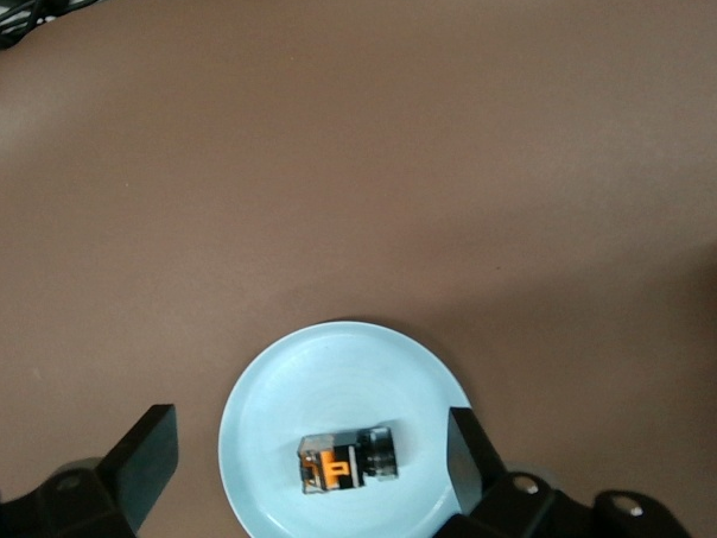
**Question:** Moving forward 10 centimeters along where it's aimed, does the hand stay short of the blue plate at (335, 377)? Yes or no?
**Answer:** Yes.

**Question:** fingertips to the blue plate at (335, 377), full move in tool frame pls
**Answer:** Right by 0.6 centimeters, then down by 4.1 centimeters, then forward by 17.3 centimeters.

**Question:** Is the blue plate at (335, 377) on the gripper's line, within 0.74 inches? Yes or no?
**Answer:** No.

